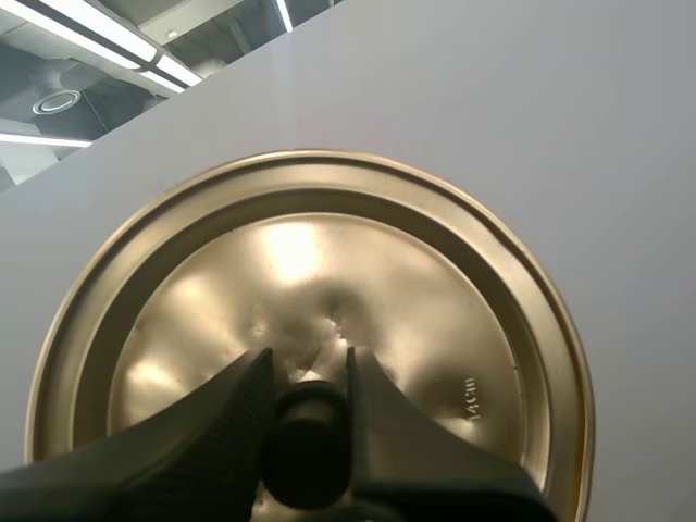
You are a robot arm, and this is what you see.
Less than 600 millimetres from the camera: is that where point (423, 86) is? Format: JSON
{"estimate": true}
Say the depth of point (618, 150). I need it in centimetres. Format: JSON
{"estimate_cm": 25.3}
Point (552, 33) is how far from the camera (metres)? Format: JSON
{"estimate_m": 0.264}
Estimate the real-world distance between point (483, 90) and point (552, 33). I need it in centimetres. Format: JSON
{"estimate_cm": 6.0}
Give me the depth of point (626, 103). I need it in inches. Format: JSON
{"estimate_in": 10.1}
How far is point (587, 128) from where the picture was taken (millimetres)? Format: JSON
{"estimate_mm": 255}
